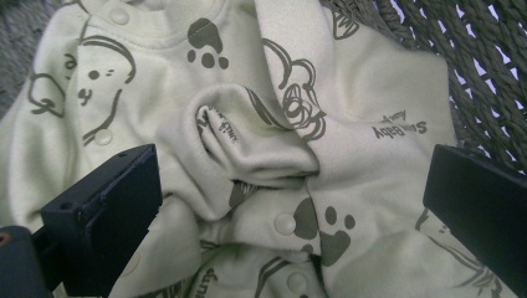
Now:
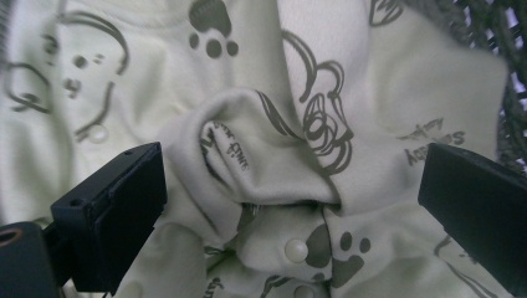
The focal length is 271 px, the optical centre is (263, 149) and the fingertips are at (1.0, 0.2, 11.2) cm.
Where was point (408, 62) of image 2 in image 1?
[368, 64]
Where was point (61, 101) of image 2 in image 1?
[73, 109]
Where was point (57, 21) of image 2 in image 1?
[78, 44]
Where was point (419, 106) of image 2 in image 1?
[383, 100]
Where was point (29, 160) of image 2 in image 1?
[39, 158]
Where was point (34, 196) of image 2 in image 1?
[39, 188]
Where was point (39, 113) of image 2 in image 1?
[53, 117]
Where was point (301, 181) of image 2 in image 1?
[284, 150]
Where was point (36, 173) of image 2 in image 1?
[44, 170]
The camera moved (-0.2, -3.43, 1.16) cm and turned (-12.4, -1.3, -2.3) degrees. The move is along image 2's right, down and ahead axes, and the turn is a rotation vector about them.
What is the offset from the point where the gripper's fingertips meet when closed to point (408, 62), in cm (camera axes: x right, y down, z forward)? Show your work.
Same point in image 1: (368, 64)
Lens distortion: small
Corrected for the turn = (368, 64) rotated by (12.4, 1.3, 2.3) degrees = (391, -2)
Shift in y = -2 - 62 = -64 px
Pixels from centre = -2 - 149 = -151 px
Depth = (focal length * move down - pixels from centre * move ahead) / shift = (271 * (-3.43) - (-151) * 1.16) / (-64) = (-929.53 - (-175.16)) / (-64) = -754.37 / (-64) = 11.8 cm
Right of the camera = (x - centre x) * depth / focal length = (408 - 263) * 11.8 / 271 = 6.3 cm
Down from the camera = (y - centre y) * depth / focal length = (62 - 149) * 11.8 / 271 = -3.8 cm
Offset = (right, down, depth) - fingertips = (6.3, -3.8, 11.8) - (1.0, 0.2, 11.2) = (5.3, -4.0, 0.6) cm
Is that point where the fingertips would close? no
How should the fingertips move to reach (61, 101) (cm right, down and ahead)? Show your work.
Same point in image 1: (73, 109)
Lens distortion: small
Corrected for the turn = (73, 109) rotated by (12.4, 1.3, 2.3) degrees = (74, 39)
Shift in y = 39 - 101 = -62 px
Pixels from centre = 39 - 149 = -110 px
Depth = (focal length * move down - pixels from centre * move ahead) / shift = (271 * (-3.43) - (-110) * 1.16) / (-62) = (-929.53 - (-127.6)) / (-62) = -801.93 / (-62) = 12.9 cm
Right of the camera = (x - centre x) * depth / focal length = (61 - 263) * 12.9 / 271 = -9.6 cm
Down from the camera = (y - centre y) * depth / focal length = (101 - 149) * 12.9 / 271 = -2.3 cm
Offset = (right, down, depth) - fingertips = (-9.6, -2.3, 12.9) - (1.0, 0.2, 11.2) = (-10.6, -2.5, 1.7) cm
Is that point where the fingertips would close? no
